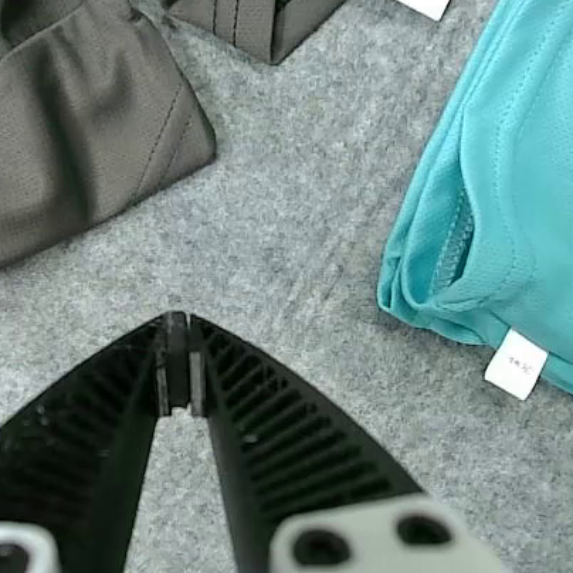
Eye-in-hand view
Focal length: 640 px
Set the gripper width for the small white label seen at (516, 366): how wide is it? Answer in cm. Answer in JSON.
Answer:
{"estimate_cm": 1.4}
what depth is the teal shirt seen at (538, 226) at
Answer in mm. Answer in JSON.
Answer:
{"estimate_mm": 178}
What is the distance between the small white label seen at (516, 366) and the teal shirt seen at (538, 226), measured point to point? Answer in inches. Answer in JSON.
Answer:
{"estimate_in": 1.6}
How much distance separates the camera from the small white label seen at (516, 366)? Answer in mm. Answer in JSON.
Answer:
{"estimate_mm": 186}
